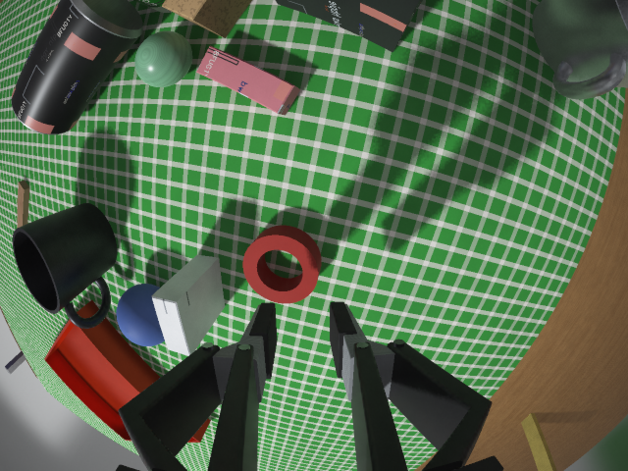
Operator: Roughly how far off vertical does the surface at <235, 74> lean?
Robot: 90°
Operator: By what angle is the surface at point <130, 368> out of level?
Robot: 90°
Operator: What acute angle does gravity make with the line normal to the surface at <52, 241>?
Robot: 88°
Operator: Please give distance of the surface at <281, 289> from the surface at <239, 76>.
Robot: 143 mm
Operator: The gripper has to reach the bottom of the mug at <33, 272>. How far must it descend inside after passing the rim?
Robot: 80 mm
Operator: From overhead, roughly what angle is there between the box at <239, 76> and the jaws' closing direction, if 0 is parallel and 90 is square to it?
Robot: 31°
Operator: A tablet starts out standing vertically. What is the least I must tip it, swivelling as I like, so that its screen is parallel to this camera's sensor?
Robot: 67°
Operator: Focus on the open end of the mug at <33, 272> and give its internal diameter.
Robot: 75 mm
